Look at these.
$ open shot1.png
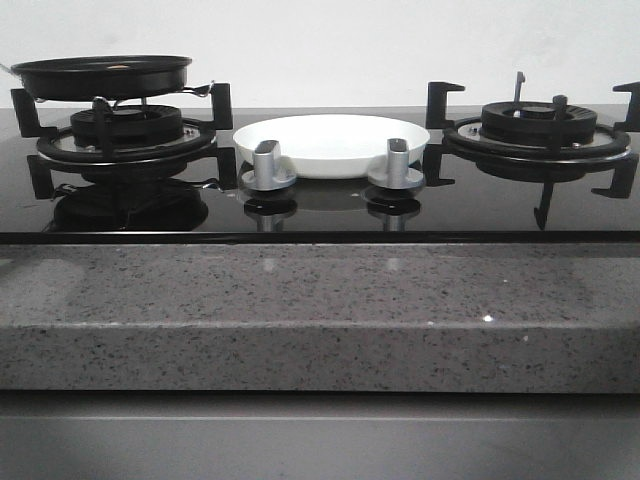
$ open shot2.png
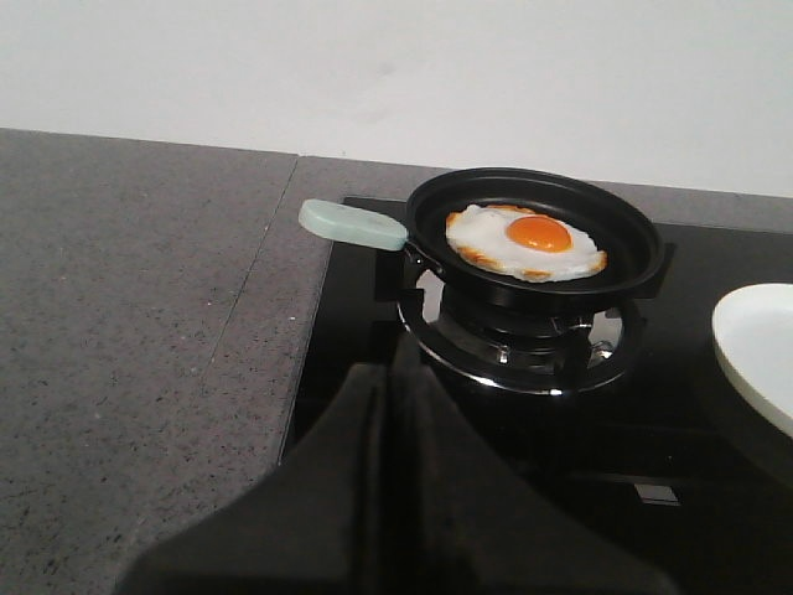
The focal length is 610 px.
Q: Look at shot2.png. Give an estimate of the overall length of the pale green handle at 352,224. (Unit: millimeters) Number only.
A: 64
